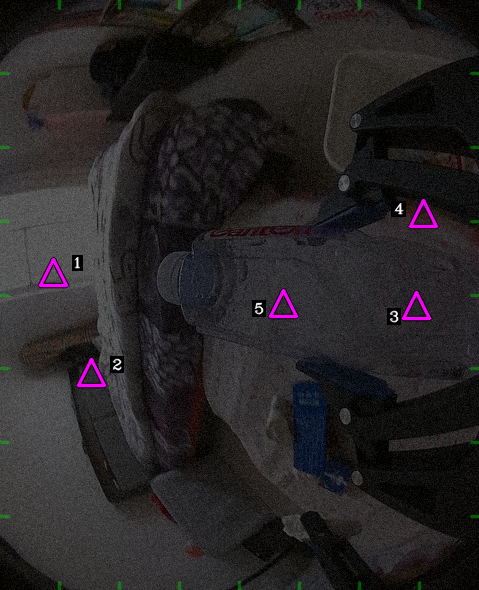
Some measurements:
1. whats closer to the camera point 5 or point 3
point 3
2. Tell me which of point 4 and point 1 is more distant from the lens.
point 1
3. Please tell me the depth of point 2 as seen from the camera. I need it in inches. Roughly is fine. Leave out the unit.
73
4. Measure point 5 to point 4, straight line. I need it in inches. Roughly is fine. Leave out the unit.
9
